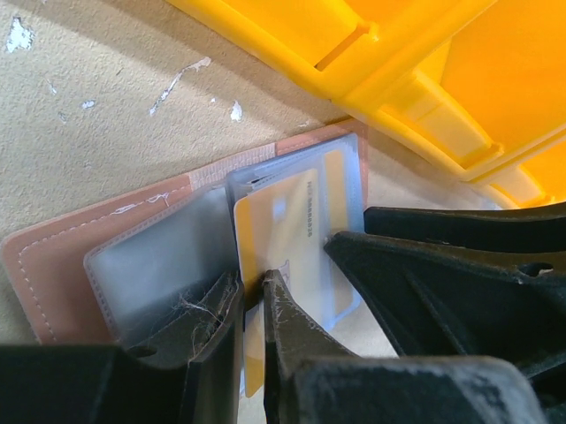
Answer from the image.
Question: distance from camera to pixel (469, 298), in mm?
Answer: 141 mm.

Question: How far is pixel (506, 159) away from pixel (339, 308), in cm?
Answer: 11.8 cm.

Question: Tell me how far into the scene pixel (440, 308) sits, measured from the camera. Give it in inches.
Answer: 5.8 in.

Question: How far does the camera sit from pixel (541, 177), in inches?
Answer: 11.0 in.

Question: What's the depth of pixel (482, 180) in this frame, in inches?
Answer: 8.6 in.

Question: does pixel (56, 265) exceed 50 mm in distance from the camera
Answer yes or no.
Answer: Yes.

